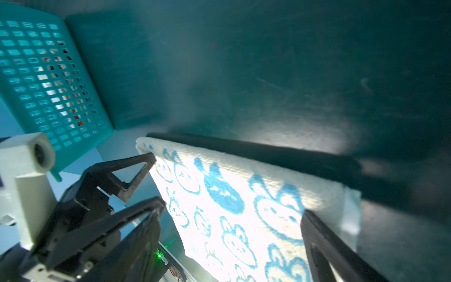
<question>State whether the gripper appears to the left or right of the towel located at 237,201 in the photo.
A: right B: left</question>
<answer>B: left</answer>
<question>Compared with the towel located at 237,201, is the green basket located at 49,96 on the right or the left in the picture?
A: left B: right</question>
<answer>A: left</answer>
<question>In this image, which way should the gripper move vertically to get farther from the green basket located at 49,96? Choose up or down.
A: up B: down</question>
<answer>B: down</answer>
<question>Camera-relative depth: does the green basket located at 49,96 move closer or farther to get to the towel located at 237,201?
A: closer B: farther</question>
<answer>A: closer</answer>
